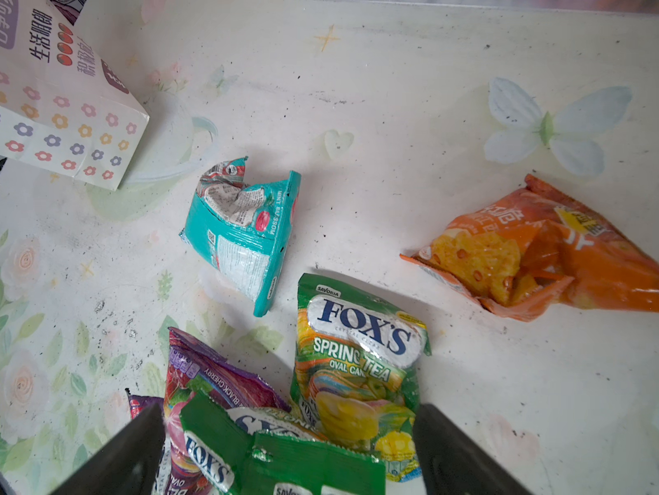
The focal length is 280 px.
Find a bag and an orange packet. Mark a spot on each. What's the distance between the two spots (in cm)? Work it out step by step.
Bag: at (6, 85), depth ≈ 28.0 cm
Orange packet: at (533, 251), depth ≈ 17.1 cm
Offset across the image ≈ 46.5 cm
Depth offset = 28.0 - 17.1 = 10.9 cm
Total distance = √(offset across the image² + depth offset²) = √(46.5² + 10.9²) = 47.8 cm
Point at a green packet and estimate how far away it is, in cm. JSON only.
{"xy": [265, 463], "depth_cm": 16.4}
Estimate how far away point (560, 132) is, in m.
0.24
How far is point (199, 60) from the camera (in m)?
0.40
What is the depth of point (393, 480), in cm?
21.1
